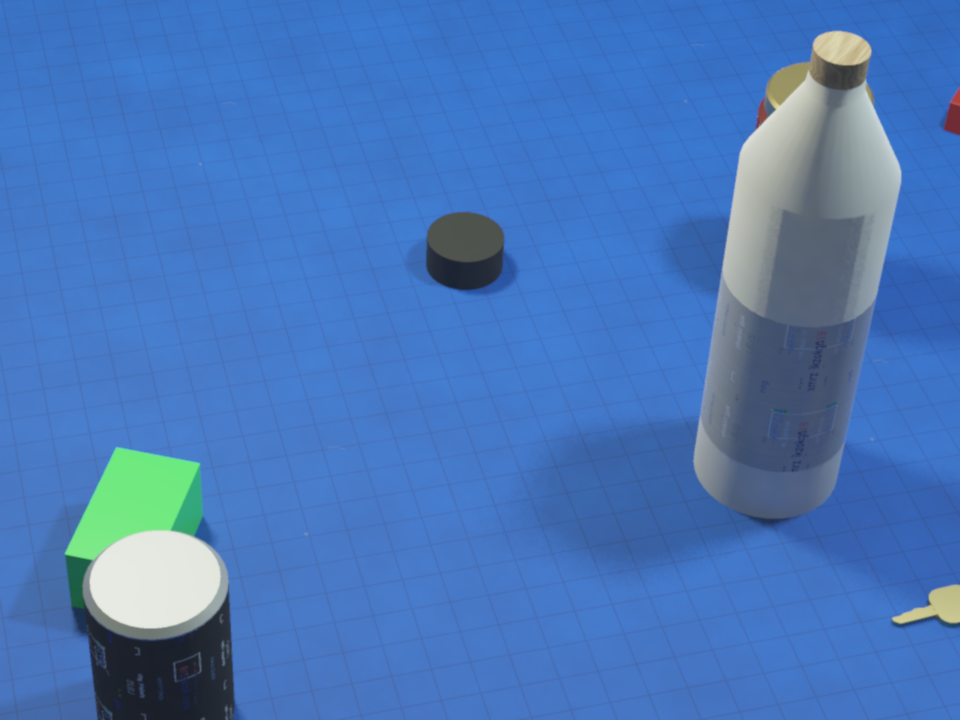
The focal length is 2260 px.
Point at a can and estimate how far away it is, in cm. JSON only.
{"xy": [160, 629], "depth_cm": 112.9}
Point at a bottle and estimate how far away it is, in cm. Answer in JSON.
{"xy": [797, 291], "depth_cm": 123.0}
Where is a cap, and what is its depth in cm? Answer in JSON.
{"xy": [464, 250], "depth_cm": 148.3}
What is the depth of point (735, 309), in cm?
126.7
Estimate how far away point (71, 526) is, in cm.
132.4
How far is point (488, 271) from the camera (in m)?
1.488
